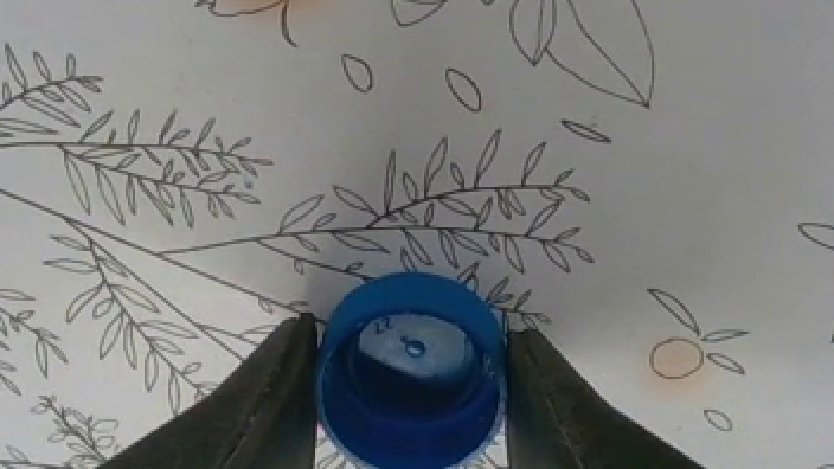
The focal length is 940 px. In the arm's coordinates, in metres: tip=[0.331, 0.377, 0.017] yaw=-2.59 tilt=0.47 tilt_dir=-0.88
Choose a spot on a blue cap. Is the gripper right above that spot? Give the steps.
Blue cap: at (411, 382)
Where the gripper would land: (413, 343)
Gap right in the image ≈ 0.000 m
Gap up in the image ≈ 0.000 m
Image right, in the arm's axes = (cos(yaw), sin(yaw)) = (cos(-2.59), sin(-2.59)) = (-0.852, -0.524)
Image up, in the arm's axes = (-sin(yaw), cos(yaw)) = (0.524, -0.852)
Move = gap right × image right + gap up × image up = 0.000 × (-0.852, -0.524) + 0.000 × (0.524, -0.852) = (0.000, 0.000) m
Goal = tip + move = (0.331, 0.377) + (0.000, 0.000) = (0.331, 0.377) m
Distance to move = √(0.000² + 0.000²) = 0.000 m
Lined up (within 0.02 m)? 0.000 < 0.02, so yes
